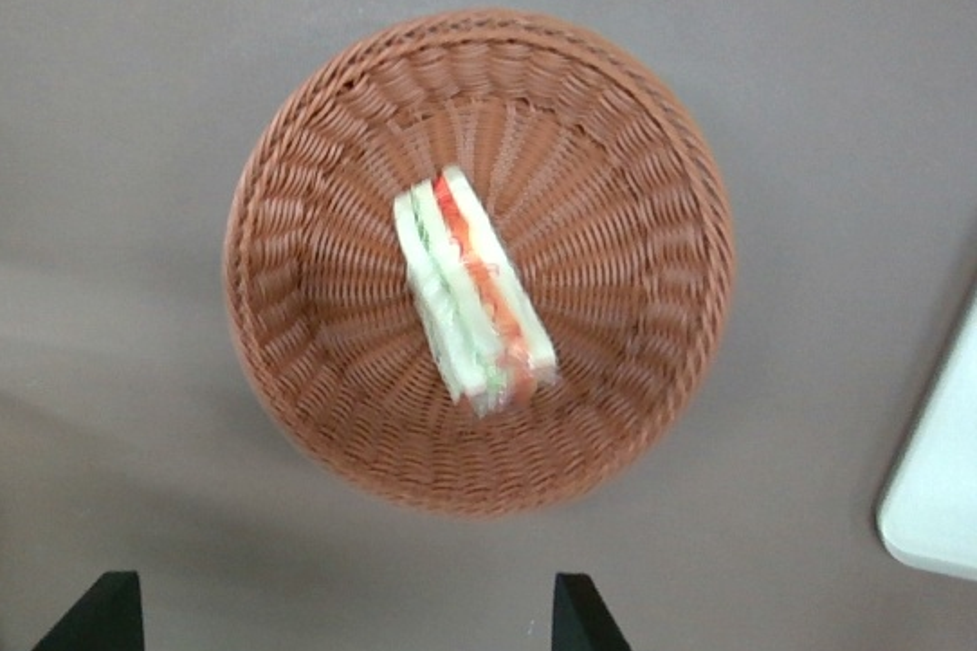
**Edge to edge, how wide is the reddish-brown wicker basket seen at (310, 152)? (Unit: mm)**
Roughly 290 mm.

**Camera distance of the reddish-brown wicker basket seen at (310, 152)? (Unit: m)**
Roughly 0.415 m.

